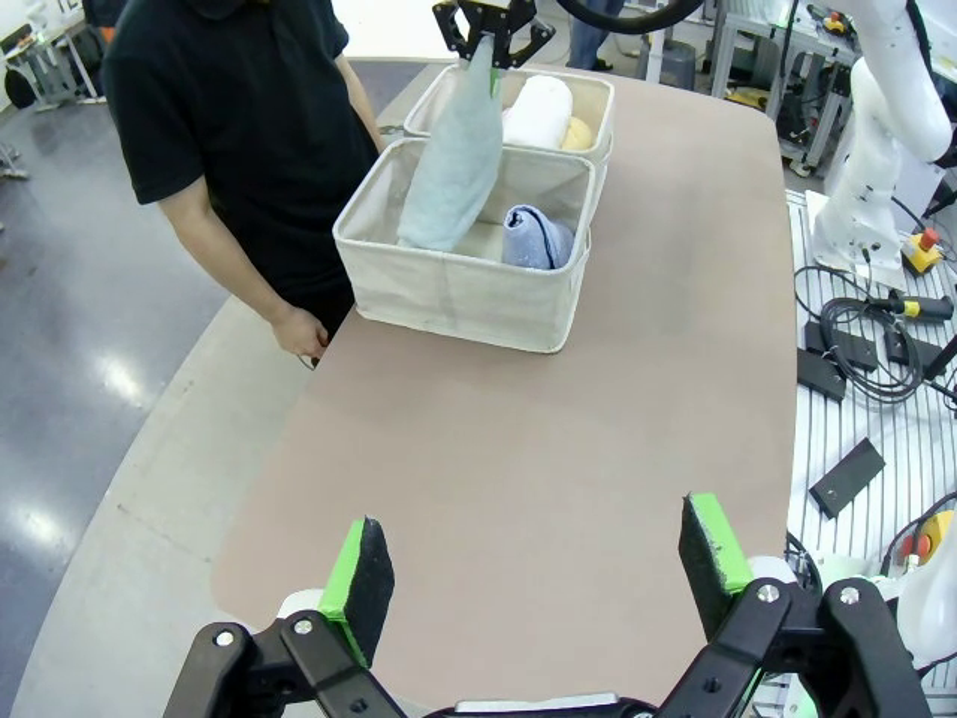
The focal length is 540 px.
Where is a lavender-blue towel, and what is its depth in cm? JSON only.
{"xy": [537, 238], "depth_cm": 54.7}
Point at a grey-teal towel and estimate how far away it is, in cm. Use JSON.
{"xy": [456, 157], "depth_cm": 55.3}
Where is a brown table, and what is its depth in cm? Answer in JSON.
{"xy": [598, 450], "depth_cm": 59.1}
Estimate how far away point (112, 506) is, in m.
1.47
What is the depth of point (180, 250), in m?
2.12
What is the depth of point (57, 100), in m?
3.38
